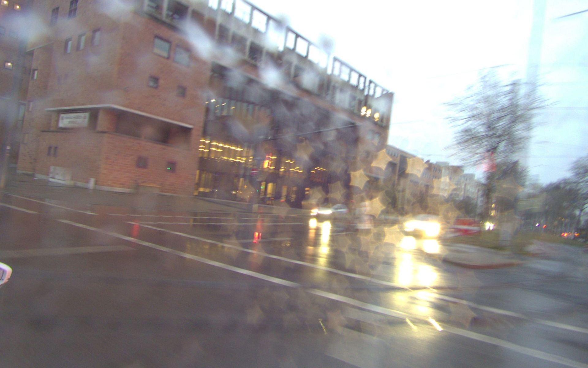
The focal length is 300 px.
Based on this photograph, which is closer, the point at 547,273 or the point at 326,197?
the point at 547,273

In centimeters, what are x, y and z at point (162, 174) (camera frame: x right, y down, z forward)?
(-1168, -155, 2656)

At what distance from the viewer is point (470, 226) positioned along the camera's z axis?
10106 mm

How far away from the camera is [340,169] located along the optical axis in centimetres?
3896

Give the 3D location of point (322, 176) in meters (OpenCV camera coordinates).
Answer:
(3.15, -1.83, 35.72)

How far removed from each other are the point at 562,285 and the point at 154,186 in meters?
25.4

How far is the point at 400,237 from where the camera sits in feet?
36.0

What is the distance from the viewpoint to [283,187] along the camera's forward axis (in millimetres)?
32190

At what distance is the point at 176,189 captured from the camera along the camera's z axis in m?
27.4

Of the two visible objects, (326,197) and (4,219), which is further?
(326,197)

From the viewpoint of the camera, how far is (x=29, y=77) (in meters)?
38.8

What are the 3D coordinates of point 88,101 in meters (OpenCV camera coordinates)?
(-17.47, -7.33, 25.55)

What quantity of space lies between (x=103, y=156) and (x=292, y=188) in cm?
1751

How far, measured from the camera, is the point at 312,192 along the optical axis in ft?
114

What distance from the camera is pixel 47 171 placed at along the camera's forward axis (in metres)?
28.5

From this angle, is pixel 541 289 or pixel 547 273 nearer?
pixel 541 289

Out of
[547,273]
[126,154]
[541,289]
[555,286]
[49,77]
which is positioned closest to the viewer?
[541,289]

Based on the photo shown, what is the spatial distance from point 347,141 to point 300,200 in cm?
1181

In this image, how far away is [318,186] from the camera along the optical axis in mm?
35715

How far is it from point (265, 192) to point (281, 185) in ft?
23.1

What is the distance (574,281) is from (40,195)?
77.5 feet

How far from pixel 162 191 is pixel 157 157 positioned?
9.66 ft

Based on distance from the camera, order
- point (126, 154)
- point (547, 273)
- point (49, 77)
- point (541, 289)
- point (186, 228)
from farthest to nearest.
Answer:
point (49, 77) → point (186, 228) → point (126, 154) → point (547, 273) → point (541, 289)
